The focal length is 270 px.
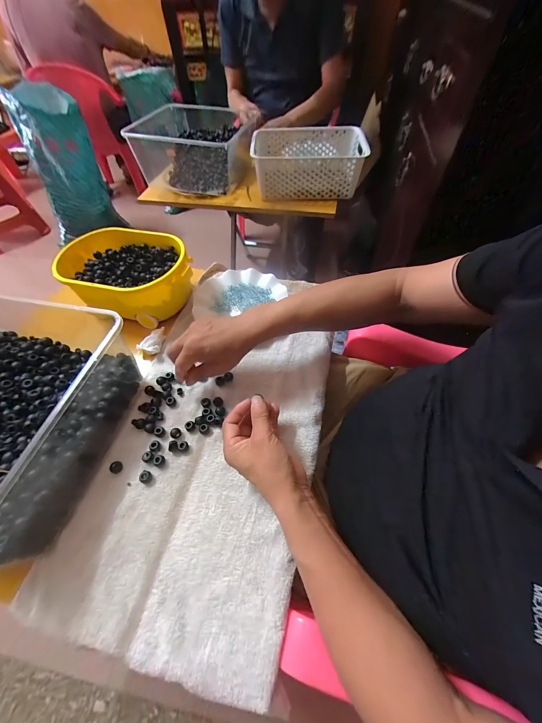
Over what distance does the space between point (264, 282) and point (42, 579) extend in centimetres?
55.2

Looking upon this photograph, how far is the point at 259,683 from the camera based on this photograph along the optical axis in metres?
0.268

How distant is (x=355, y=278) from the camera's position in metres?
0.405

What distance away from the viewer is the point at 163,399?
44.1 cm

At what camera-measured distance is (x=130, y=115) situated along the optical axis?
4.894 feet

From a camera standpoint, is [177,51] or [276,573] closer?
[276,573]

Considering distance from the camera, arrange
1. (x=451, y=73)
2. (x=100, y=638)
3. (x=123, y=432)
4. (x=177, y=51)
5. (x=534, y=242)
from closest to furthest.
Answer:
1. (x=534, y=242)
2. (x=100, y=638)
3. (x=123, y=432)
4. (x=451, y=73)
5. (x=177, y=51)

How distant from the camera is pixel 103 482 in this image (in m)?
0.375

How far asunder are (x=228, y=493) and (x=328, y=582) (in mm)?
154

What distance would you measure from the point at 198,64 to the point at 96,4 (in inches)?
36.73

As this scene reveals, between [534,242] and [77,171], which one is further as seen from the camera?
[77,171]

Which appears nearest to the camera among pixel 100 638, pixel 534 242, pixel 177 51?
pixel 534 242

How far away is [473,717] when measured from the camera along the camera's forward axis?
0.700 feet

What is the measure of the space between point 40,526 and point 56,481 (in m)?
0.051

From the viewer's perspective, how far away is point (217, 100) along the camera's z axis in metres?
1.584

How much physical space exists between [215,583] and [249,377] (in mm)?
278

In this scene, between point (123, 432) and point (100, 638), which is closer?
point (100, 638)

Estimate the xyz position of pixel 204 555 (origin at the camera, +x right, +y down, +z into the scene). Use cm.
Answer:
(-8.0, 23.3, 32.8)

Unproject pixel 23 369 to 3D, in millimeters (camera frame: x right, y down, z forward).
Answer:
(-367, 13, 406)

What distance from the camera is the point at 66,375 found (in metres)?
0.396

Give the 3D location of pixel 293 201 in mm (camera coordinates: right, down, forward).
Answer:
(66, -467, 802)

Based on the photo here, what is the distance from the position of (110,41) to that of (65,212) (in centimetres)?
86.8

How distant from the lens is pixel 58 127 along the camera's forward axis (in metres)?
1.060
